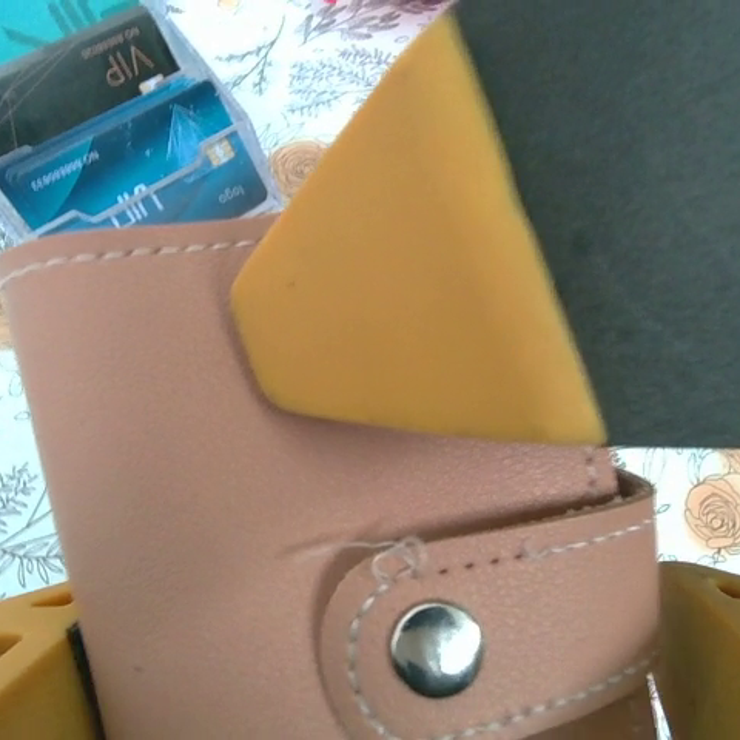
Figure out the distance from the fingertips to the pebbled cover @ (218, 515). -> 0.04 metres.
To get the card holder @ (80, 114) straight ahead of the gripper, up or down in its camera view? -> Up.
Is the metal stud @ (438, 640) less than 0.02 metres away from the gripper tips or not? True or false? -> False.
